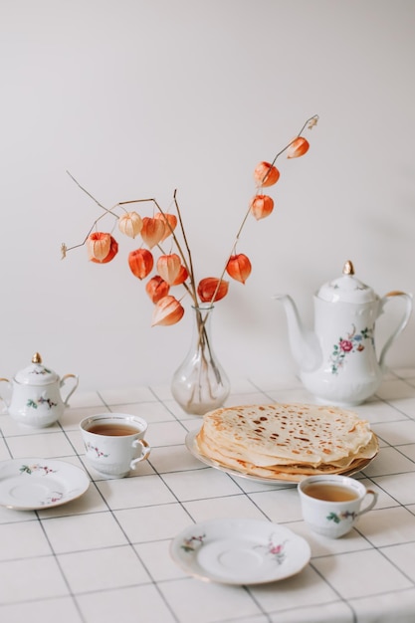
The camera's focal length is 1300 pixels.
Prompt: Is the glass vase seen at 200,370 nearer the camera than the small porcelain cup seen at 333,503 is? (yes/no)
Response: no

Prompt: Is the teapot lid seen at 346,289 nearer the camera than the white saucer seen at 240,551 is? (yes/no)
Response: no

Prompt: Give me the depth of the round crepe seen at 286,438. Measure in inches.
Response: Its depth is about 64.2 inches.

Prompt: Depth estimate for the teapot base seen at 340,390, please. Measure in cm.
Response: Close to 185.5 centimeters.

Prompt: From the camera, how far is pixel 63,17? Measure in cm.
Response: 176.2 centimeters.

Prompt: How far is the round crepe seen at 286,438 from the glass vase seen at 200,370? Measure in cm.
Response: Best guess: 21.9 centimeters.

